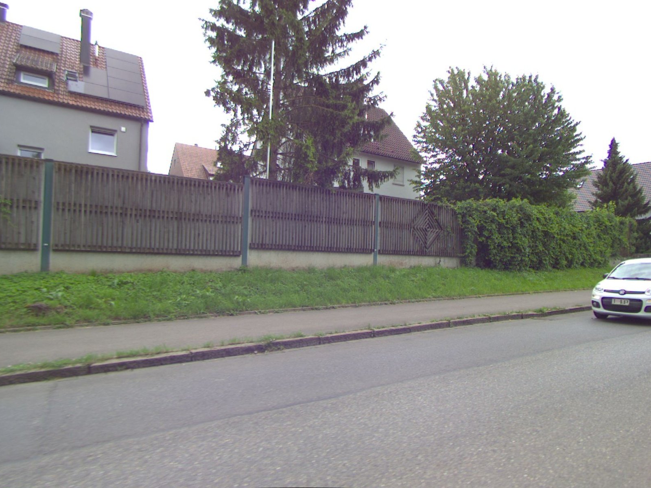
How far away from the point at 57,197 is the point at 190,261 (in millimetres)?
3508

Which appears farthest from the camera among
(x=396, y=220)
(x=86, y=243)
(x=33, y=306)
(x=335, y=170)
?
(x=396, y=220)

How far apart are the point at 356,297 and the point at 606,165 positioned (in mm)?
45309

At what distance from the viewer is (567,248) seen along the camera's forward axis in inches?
797

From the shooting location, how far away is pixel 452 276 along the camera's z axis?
1463 centimetres

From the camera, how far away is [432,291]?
12.6 m

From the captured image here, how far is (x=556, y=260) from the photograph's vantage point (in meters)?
19.7

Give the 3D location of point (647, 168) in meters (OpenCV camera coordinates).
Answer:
(39.81, -9.01, 51.75)

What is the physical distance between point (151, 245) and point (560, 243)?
60.9ft

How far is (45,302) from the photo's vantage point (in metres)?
7.24

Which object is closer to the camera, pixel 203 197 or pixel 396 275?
pixel 203 197

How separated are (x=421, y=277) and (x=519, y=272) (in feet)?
19.9

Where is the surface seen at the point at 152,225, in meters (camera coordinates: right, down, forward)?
(-4.54, -0.45, 10.27)

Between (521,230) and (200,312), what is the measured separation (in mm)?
14519

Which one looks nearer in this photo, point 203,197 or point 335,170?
point 203,197

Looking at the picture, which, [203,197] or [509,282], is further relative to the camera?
[509,282]

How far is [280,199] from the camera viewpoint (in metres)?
12.4

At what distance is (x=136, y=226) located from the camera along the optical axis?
10178 millimetres

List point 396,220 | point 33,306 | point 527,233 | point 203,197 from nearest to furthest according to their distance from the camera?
point 33,306, point 203,197, point 396,220, point 527,233

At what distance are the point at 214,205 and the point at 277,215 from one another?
6.51ft

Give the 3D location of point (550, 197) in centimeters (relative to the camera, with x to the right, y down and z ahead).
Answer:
(1332, -262, 2448)

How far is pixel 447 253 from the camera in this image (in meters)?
16.8

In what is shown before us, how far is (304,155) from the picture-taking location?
11.8 metres
